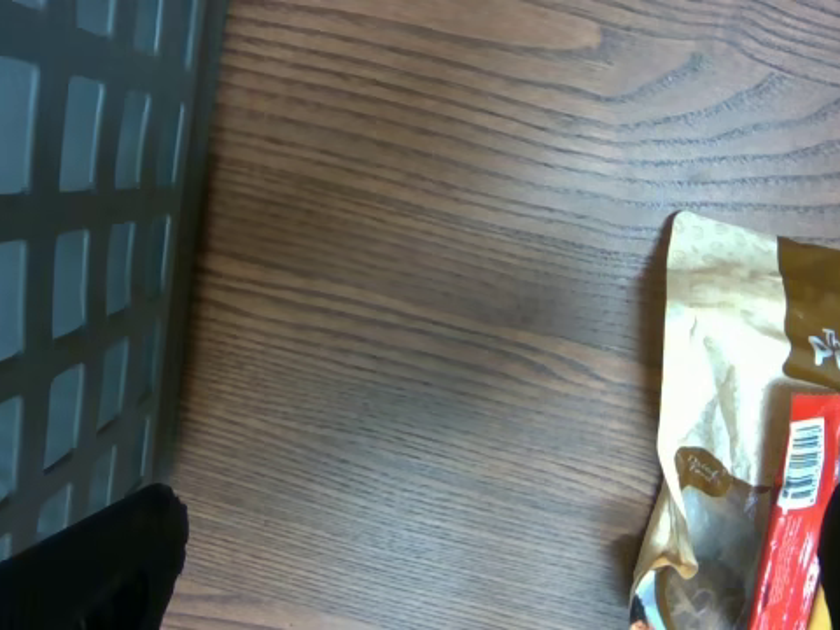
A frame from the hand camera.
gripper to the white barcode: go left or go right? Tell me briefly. Right!
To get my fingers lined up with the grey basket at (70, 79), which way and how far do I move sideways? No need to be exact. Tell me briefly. Roughly 9cm to the left.
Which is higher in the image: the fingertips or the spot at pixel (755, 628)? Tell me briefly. In the image, the fingertips appear higher than the spot at pixel (755, 628).
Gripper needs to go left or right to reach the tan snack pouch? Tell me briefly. From what I can see, right.
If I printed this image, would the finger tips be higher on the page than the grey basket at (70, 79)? No.
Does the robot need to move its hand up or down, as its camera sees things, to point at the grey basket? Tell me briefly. Up, toward the grey basket.
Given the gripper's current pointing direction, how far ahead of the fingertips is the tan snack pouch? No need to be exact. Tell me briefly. Close to 12cm.
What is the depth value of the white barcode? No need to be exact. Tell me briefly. It's roughly 20cm from the lens.
